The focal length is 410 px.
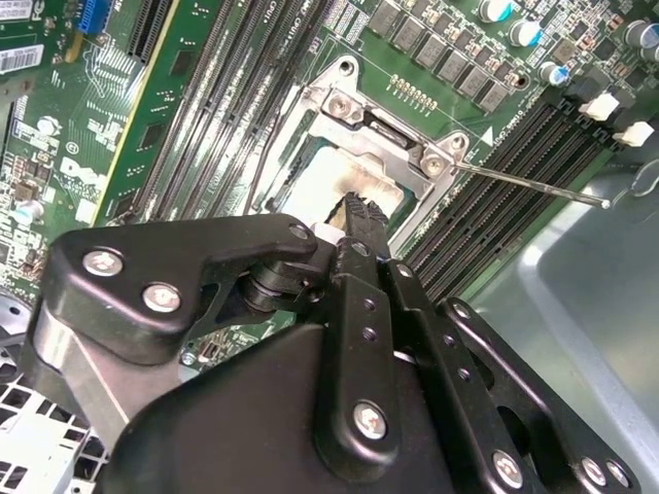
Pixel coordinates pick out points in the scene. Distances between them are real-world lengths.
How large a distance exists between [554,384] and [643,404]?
30 mm

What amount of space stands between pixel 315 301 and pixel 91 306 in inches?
2.41

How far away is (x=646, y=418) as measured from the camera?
0.12 m

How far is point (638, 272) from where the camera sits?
0.15 metres

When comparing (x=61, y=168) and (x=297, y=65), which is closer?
(x=297, y=65)

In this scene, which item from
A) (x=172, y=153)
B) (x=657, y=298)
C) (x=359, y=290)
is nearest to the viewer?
(x=359, y=290)

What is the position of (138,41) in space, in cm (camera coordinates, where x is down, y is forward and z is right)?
(-7.2, 14.2, -6.7)

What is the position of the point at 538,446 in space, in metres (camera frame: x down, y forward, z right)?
(0.045, 0.089, 0.047)

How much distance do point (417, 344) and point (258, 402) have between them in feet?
0.14

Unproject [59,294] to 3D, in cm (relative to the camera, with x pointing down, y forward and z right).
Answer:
(0.8, 6.4, -4.2)

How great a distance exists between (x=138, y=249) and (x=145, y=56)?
0.339 ft

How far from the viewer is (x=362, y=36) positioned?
15.0 centimetres

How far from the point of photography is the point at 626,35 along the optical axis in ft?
0.49

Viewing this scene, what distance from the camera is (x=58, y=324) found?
0.07 metres

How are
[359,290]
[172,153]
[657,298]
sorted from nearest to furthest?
[359,290]
[657,298]
[172,153]

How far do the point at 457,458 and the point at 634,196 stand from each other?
15.1 centimetres

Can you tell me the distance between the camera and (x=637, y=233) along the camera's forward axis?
15.6 cm

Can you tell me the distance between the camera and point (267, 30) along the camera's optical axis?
0.485ft

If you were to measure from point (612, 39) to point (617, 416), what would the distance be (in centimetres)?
13.5

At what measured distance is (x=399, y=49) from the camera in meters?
0.15

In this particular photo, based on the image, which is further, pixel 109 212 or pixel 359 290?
pixel 109 212

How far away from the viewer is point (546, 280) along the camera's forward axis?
0.18 m

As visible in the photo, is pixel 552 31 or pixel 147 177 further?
pixel 147 177
